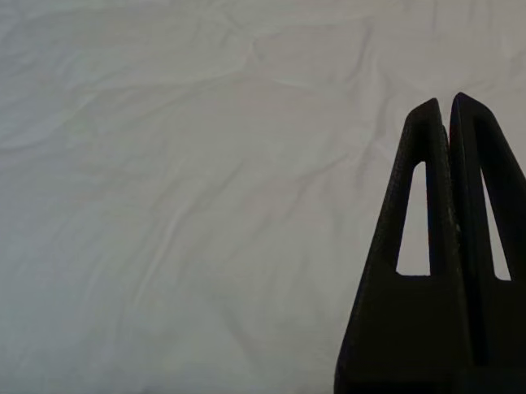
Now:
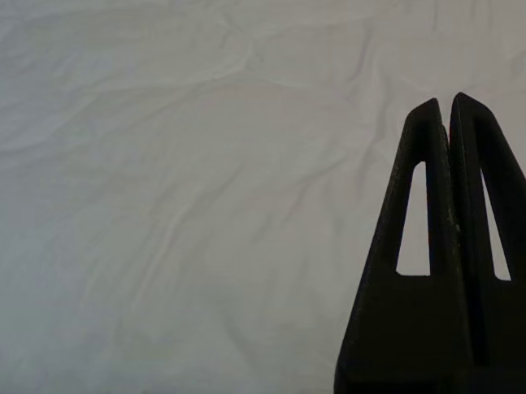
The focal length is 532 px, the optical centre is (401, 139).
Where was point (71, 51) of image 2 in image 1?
[71, 50]
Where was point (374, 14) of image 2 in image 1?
[373, 13]
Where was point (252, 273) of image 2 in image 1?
[252, 270]
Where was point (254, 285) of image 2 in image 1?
[255, 282]
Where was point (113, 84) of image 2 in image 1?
[113, 83]
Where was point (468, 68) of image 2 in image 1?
[467, 67]
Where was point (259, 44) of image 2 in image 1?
[259, 43]
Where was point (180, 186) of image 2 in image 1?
[180, 184]
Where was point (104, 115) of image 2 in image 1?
[105, 114]
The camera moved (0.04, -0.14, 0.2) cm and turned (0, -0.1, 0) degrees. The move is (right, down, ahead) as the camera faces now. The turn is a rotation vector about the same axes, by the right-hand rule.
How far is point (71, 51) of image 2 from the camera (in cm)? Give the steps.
In image 1: (71, 50)
Lens distortion: small
Without the rotation = (71, 50) rotated by (0, 0.1, 0) degrees = (72, 50)
Parallax in x = 72 − 71 = 1 px, too small to triangulate
Depth by eye ≈ 58.1 cm
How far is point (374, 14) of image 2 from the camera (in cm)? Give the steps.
In image 1: (373, 13)
Lens distortion: small
Without the rotation = (373, 13) rotated by (0, 0.1, 0) degrees = (374, 13)
Parallax in y = 13 − 14 = -1 px, too small to triangulate
Depth by eye ≈ 69.0 cm
